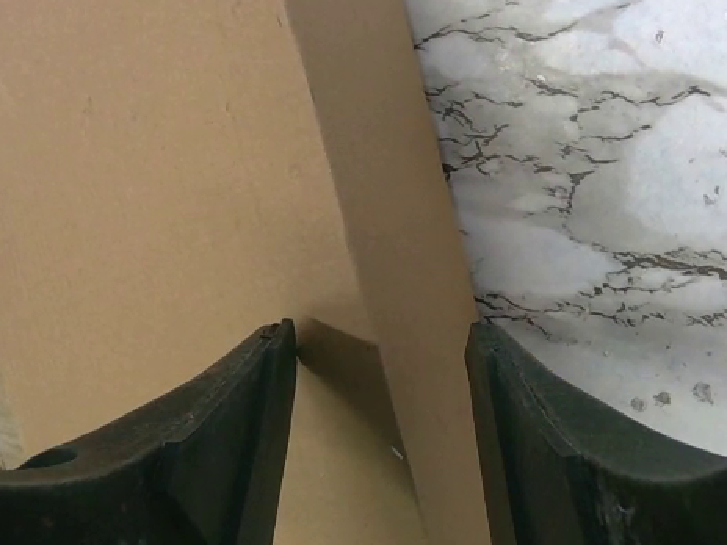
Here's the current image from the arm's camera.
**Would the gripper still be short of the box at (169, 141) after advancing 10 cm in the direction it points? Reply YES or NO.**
NO

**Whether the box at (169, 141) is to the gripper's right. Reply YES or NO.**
NO

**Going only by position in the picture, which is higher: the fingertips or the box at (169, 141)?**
the box at (169, 141)

